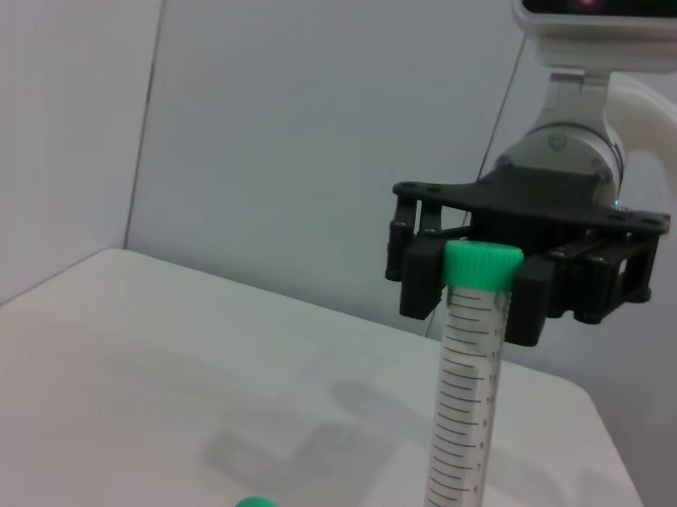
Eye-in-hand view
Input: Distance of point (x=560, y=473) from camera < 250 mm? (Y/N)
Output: N
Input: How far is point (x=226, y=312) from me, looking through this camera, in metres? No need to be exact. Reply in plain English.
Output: Relative to the camera, point (x=226, y=312) sits at a depth of 0.68 m.
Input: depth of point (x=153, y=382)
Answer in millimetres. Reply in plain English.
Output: The estimated depth of point (x=153, y=382) from the camera is 518 mm.
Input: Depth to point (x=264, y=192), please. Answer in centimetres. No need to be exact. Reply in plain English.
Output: Point (x=264, y=192) sits 75 cm from the camera.
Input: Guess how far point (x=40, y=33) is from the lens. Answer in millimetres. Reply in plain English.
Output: The camera sees point (x=40, y=33) at a depth of 508 mm.
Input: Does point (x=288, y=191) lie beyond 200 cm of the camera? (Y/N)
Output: N
